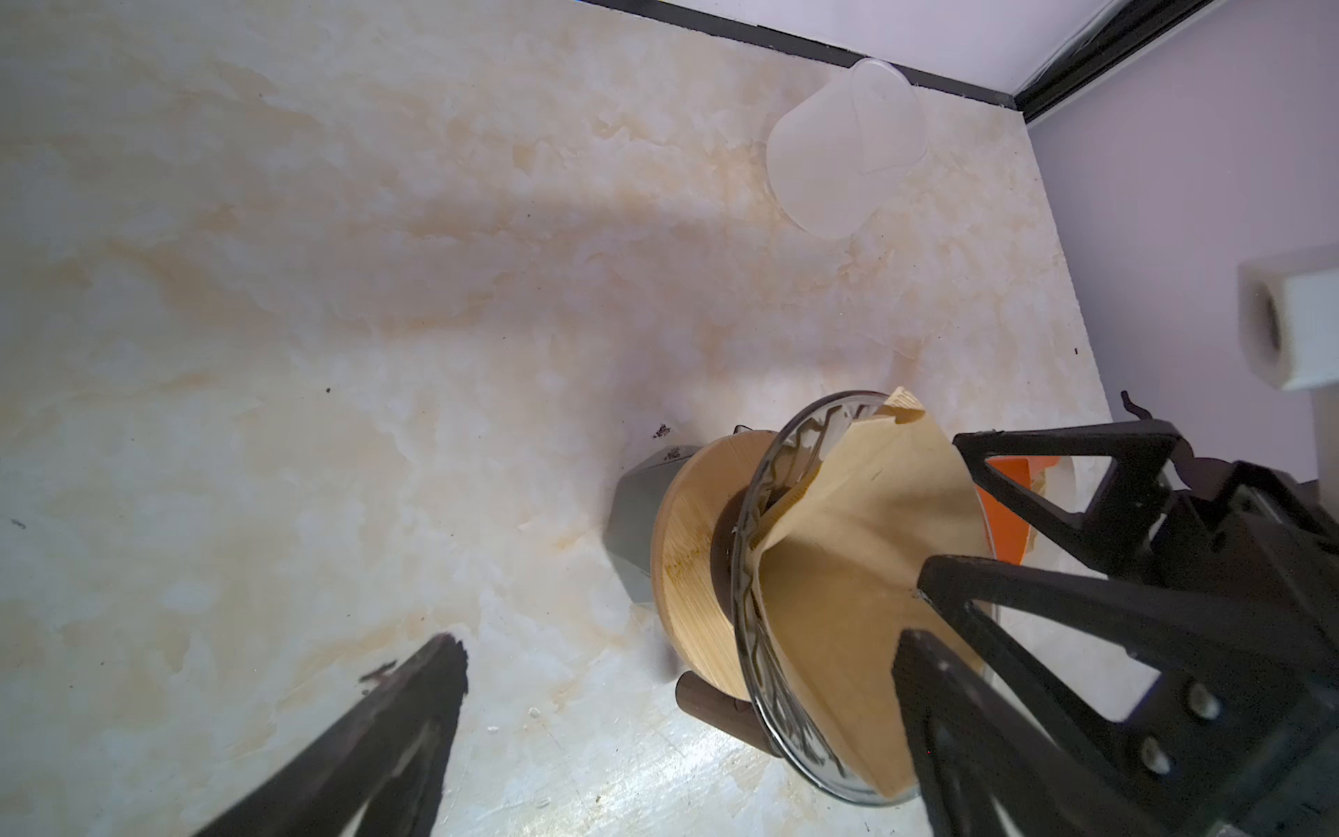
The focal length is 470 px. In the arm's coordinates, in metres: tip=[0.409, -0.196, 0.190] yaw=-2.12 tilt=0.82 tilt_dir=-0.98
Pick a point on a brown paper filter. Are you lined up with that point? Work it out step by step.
Brown paper filter: at (886, 507)
Where the gripper would land if it went straight down: (538, 582)
Error right in the picture ≈ 0.101 m
Error up in the picture ≈ 0.032 m
Picture right, in the arm's axes = (cos(yaw), sin(yaw)) = (cos(-2.12), sin(-2.12)) = (-0.522, -0.853)
Picture up, in the arm's axes = (-sin(yaw), cos(yaw)) = (0.853, -0.522)
Move = error right * picture right + error up * picture up = 0.101 * (-0.522, -0.853) + 0.032 * (0.853, -0.522) = (-0.025, -0.103) m
Goal = tip + move = (0.409, -0.196) + (-0.025, -0.103) = (0.384, -0.299) m
Distance to move = sqrt((-0.025)^2 + (-0.103)^2) = 0.106 m
Lined up (within 0.02 m)? 0.106 >= 0.02, so no
